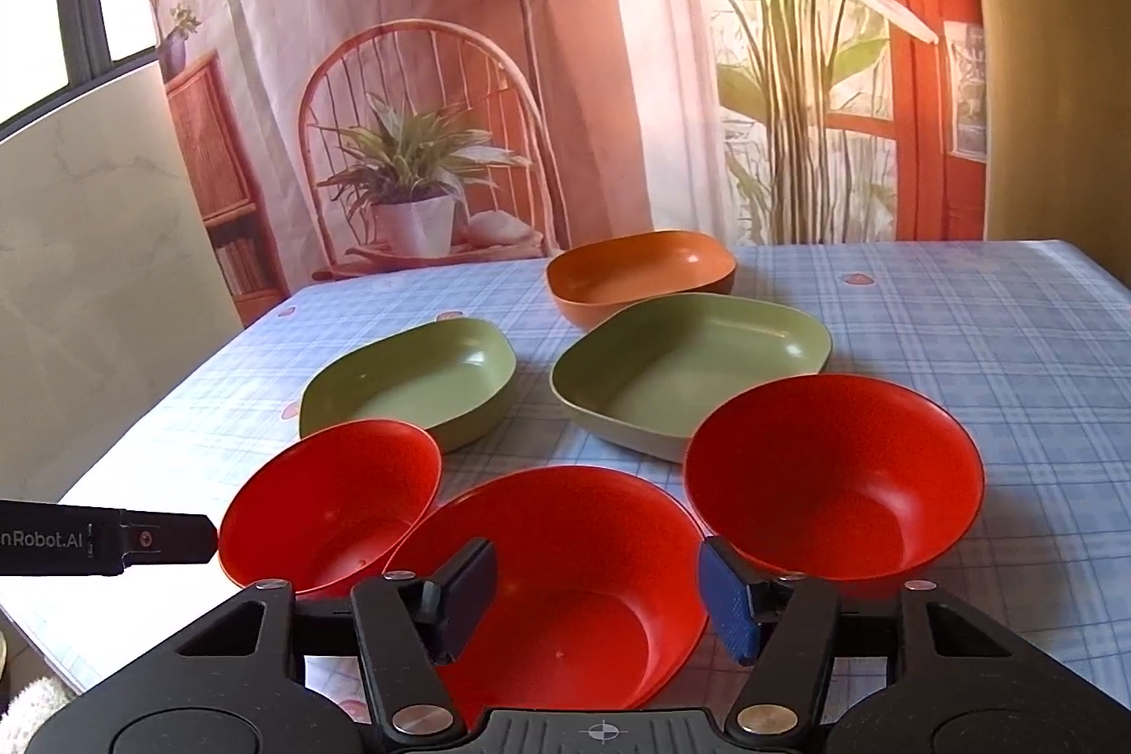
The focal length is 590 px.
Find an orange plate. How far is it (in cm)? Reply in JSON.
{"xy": [599, 278], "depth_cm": 53.8}
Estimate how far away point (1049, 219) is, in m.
0.57
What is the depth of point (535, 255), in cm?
78.9
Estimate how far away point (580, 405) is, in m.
0.34
